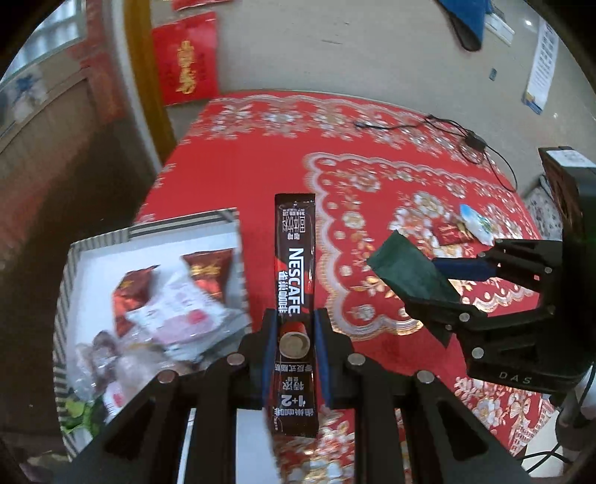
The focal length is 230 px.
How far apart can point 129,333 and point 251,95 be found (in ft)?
1.80

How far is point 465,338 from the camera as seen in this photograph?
9.6 cm

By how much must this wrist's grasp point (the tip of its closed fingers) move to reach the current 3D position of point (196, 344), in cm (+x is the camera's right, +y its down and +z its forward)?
(-6.4, 2.3, 0.2)

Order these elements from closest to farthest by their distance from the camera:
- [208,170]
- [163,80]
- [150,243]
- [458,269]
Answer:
1. [458,269]
2. [150,243]
3. [208,170]
4. [163,80]

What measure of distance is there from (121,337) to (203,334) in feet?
0.32

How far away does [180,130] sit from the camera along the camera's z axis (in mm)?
560

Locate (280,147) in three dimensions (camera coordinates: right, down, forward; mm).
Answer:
(-23, -172, 331)

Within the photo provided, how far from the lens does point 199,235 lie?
0.749ft

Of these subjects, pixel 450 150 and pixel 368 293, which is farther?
pixel 450 150

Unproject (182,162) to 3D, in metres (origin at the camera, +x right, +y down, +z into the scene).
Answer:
(-0.174, -0.147, 0.303)

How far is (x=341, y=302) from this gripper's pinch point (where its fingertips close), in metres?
0.09

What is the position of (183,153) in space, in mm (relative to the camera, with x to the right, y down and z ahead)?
(-183, -168, 315)

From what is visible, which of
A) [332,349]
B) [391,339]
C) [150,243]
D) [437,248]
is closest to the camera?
[332,349]

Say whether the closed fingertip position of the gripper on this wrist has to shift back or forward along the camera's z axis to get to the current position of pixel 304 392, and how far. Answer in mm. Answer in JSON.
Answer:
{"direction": "back", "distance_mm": 26}

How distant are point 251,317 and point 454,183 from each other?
1.368 feet

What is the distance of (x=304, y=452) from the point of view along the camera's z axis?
13.9 centimetres

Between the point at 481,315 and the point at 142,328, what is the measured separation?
0.23 metres

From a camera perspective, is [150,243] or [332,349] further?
[150,243]

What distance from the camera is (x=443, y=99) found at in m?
0.47

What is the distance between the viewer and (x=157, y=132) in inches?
19.08

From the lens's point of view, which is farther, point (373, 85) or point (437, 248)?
point (373, 85)

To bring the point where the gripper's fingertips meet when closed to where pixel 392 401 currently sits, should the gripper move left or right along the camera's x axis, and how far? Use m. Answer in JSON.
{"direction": "right", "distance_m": 0.030}

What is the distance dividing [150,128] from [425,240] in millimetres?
667

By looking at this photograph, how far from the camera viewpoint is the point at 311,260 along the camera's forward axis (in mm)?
127

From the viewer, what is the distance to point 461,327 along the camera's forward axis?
0.10 meters

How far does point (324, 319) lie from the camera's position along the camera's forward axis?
10.7cm

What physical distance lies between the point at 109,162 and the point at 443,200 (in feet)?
2.20
